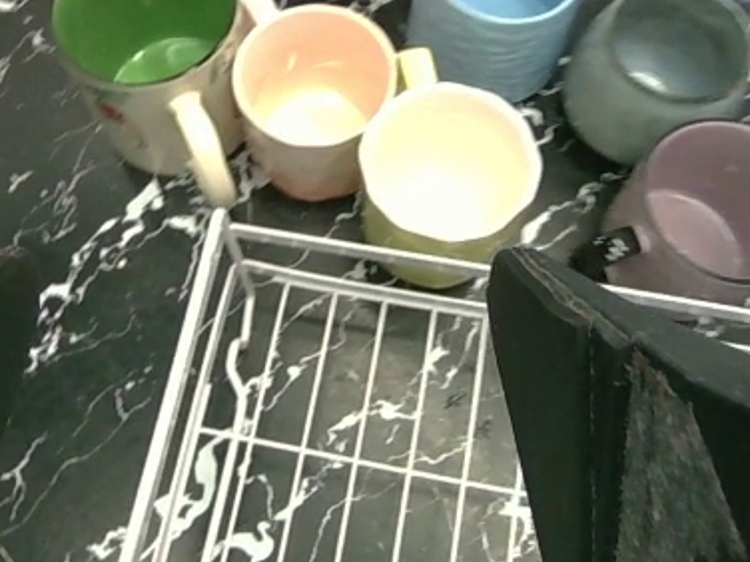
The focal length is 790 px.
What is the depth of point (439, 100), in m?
0.382
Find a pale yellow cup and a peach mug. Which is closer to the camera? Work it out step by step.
Pale yellow cup: pixel (449, 154), depth ≈ 37.3 cm
Peach mug: pixel (316, 70), depth ≈ 46.4 cm
Depths: 37.3 < 46.4
Answer: pale yellow cup
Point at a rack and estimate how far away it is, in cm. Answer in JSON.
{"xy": [330, 495], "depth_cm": 41.4}
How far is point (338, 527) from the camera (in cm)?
40.7
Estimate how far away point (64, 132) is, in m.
0.512
